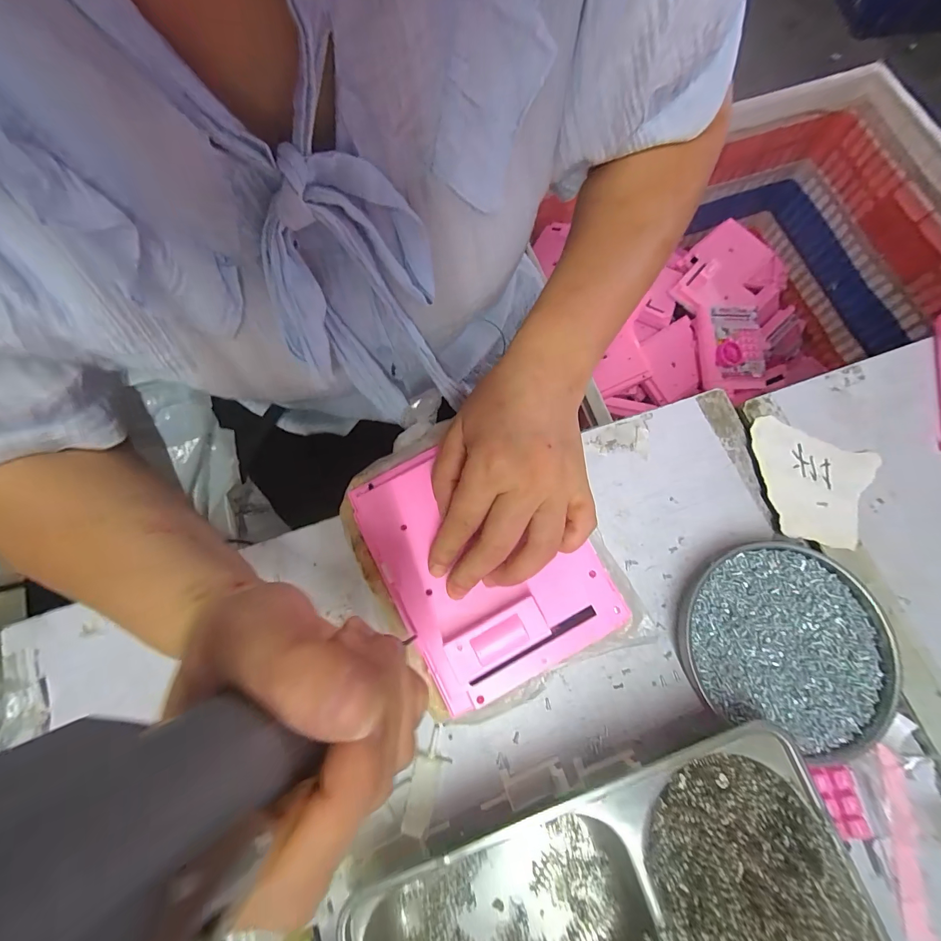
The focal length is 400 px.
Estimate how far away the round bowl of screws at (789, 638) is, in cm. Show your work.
Edge pixels: (678, 652), (898, 652)
Actual span ≈ 15.5 cm
Span in pixels = 898 − 678 = 220 px
Depth = focal length × actual span ÷ span in pixels = 400 × 15.5 ÷ 220 = 28.2 cm
